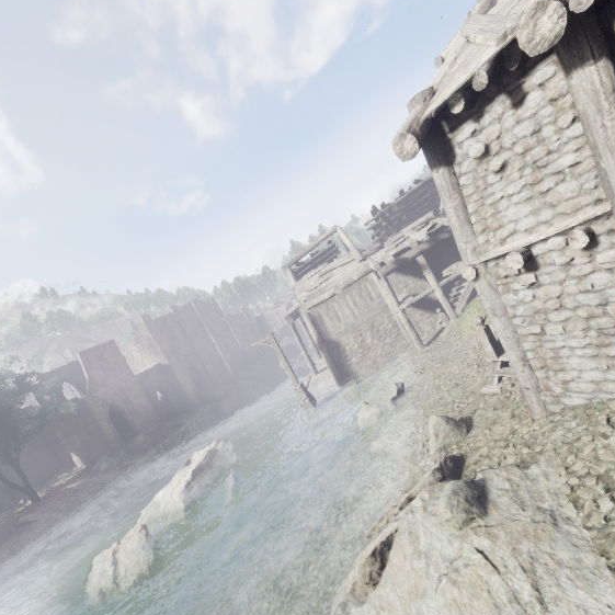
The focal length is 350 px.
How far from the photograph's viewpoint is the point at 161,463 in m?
27.8

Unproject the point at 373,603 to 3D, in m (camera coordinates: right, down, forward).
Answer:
(1.15, 5.17, 5.90)

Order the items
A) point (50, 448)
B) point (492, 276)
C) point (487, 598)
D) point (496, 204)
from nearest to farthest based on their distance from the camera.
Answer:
point (487, 598), point (496, 204), point (492, 276), point (50, 448)

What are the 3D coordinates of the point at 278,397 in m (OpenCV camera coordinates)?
(-2.65, 8.46, 32.44)

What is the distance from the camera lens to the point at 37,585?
17.0m

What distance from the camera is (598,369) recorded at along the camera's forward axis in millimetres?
6136

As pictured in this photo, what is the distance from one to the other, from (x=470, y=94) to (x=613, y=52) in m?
1.86

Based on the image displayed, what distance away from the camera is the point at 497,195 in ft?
21.3

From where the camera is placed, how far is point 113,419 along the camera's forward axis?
38909mm

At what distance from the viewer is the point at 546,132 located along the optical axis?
18.1ft

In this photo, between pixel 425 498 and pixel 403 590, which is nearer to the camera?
pixel 403 590

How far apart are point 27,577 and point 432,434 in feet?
74.0

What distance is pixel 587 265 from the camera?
570 centimetres

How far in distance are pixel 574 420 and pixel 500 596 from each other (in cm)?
358

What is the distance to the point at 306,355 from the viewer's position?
89.9ft

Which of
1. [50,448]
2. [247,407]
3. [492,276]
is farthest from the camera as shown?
[50,448]

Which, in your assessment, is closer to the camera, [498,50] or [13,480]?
[498,50]

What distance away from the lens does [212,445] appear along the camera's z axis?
21.3 metres

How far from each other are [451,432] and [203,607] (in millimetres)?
8593

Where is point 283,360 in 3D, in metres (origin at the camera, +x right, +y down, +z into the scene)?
(-1.43, 3.18, 20.80)

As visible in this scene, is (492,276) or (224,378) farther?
(224,378)

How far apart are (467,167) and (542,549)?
634 cm

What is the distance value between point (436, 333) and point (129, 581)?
1812 centimetres
